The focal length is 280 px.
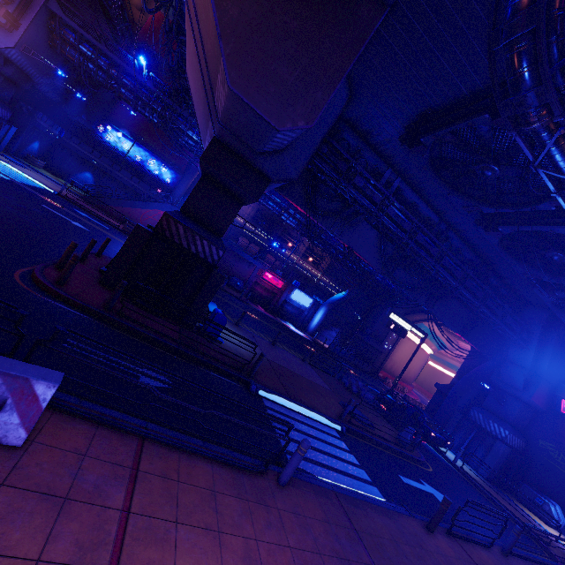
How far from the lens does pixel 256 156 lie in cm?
1109

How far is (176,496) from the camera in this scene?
14.5 ft

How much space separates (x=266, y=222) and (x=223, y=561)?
41.7m

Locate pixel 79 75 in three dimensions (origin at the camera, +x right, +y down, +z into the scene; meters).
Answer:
(-22.85, -23.24, 31.72)

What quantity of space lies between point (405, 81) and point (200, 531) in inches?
561

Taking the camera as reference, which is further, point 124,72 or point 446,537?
point 124,72

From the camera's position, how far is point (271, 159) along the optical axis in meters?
11.3

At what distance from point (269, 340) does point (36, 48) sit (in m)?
30.6

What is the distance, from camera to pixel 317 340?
3922 centimetres

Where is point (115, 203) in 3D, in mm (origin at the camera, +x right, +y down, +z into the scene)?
(-18543, -8758, 31312)

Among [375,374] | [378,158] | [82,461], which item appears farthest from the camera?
[375,374]

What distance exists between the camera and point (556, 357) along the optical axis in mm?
20312

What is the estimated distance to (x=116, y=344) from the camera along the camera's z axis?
7.87m

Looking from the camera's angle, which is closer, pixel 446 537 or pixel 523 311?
pixel 446 537

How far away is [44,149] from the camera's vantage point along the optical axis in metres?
32.8

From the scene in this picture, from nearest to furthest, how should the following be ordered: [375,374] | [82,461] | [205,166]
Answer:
1. [82,461]
2. [205,166]
3. [375,374]

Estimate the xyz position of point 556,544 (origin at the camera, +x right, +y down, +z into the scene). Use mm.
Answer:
(14638, 13978, 15086)

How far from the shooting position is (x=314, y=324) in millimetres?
39969

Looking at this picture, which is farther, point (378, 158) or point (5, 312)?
point (378, 158)

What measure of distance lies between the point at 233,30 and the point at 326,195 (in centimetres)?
1064

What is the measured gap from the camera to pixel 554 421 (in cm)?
2105

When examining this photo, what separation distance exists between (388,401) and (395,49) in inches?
734

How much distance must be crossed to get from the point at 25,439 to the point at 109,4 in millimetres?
46328
